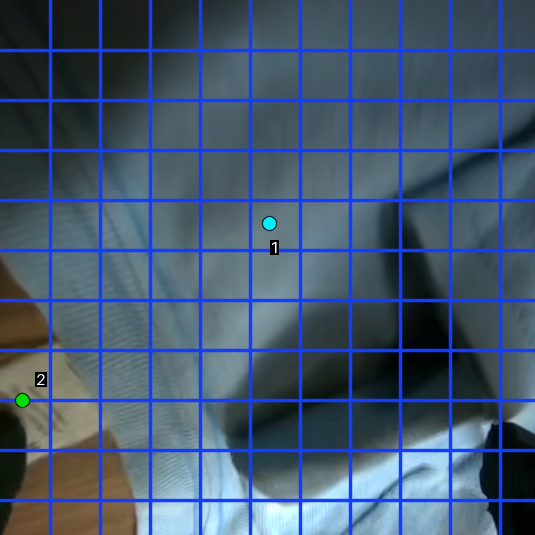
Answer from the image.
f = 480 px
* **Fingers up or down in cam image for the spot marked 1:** Up.
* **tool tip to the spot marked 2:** 4 centimeters.
